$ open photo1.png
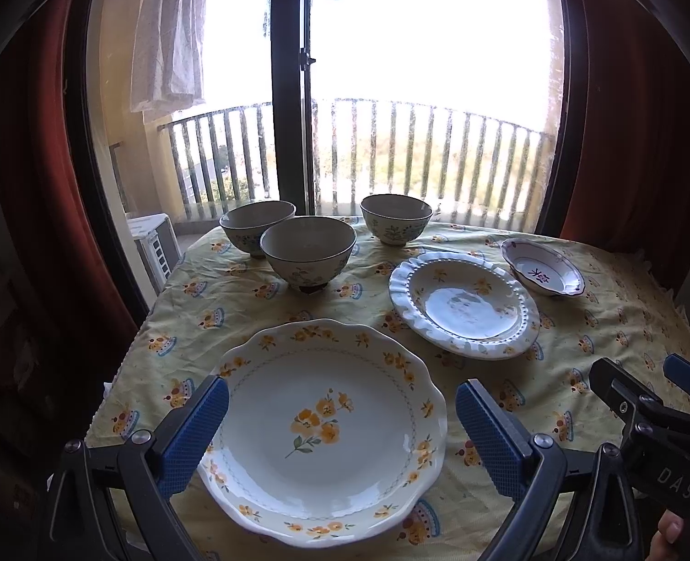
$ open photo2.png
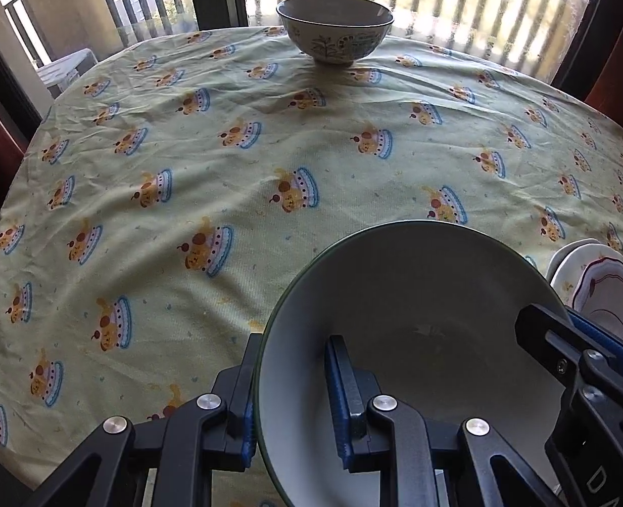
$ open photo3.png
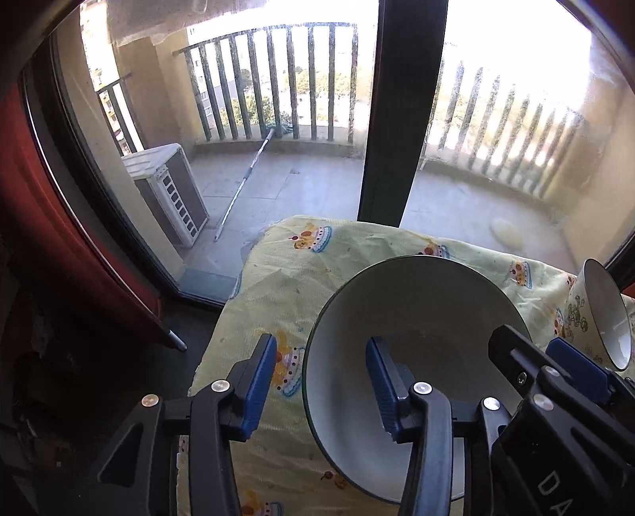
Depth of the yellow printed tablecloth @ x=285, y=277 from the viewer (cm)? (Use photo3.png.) 18.9 centimeters
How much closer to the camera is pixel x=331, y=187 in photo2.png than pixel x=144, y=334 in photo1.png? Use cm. 6.7 centimeters
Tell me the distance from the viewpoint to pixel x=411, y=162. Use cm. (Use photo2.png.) 24.7 centimeters
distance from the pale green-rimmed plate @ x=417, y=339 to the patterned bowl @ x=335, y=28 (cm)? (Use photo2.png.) 27.0 centimeters
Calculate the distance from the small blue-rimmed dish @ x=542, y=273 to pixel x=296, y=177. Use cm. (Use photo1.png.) 59.6 centimeters
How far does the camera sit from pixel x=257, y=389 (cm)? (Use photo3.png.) 8.3 centimeters
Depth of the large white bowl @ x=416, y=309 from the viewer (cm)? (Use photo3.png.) 13.3 centimeters
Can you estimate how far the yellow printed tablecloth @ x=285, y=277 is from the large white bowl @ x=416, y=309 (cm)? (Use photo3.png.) 10.2 centimeters
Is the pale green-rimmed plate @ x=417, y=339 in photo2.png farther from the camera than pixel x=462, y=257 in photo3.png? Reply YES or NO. NO
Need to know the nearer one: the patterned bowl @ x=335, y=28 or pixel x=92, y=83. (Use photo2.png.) the patterned bowl @ x=335, y=28
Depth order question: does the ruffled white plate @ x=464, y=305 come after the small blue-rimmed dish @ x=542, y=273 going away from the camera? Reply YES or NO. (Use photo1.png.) NO
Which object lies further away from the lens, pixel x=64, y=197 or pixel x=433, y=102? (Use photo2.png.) pixel x=433, y=102
